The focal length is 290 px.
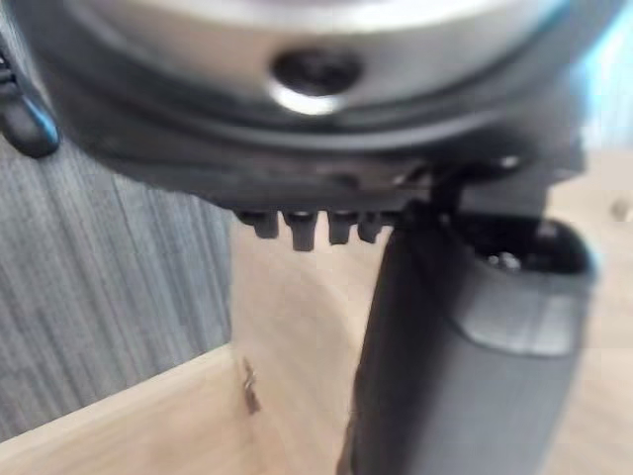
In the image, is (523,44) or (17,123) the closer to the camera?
(523,44)

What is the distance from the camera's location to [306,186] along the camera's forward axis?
0.218 ft

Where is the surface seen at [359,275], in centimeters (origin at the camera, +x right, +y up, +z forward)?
(2.6, -1.7, 26.2)

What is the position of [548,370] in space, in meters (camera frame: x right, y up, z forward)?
(0.034, -0.017, 0.046)

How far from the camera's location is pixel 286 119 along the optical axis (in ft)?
0.165

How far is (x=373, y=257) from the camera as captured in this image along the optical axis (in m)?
0.243

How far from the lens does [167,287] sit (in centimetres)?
60.6

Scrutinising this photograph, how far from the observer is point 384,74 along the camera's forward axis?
0.156 feet

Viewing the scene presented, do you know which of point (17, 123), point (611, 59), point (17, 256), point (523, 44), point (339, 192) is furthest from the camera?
point (17, 256)

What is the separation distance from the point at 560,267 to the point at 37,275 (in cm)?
68.9

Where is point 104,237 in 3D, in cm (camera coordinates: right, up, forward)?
(-40.4, 3.5, 52.8)

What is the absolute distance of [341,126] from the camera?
0.052 meters

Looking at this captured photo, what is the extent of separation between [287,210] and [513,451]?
71 mm

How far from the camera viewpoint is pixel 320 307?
331mm

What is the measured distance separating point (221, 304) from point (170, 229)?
19.9 cm

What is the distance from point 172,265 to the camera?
1.973 feet

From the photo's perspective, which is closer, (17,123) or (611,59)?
(611,59)

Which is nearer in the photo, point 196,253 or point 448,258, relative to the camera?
point 448,258

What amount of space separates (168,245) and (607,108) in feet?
2.103

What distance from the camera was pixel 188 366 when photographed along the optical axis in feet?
2.167

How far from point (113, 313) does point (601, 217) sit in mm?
699

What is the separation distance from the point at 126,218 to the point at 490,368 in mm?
639

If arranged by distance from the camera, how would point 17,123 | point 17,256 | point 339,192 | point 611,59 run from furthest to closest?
point 17,256, point 17,123, point 611,59, point 339,192
